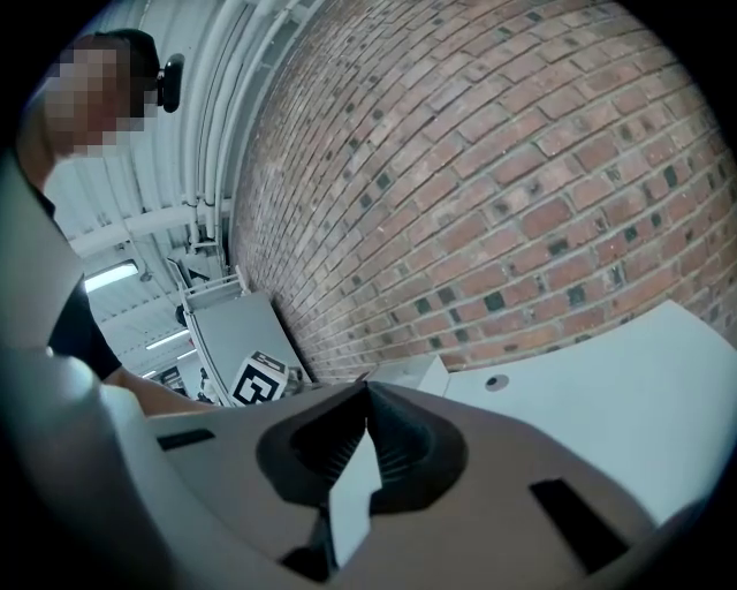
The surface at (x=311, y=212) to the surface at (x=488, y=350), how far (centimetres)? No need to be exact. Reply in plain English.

Between the surface at (x=311, y=212) and the surface at (x=488, y=350), the distance is 77 cm.

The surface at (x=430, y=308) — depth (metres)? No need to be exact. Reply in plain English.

The estimated depth of the surface at (x=430, y=308) from the camera is 0.47 m.

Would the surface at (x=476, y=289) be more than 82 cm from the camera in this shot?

No

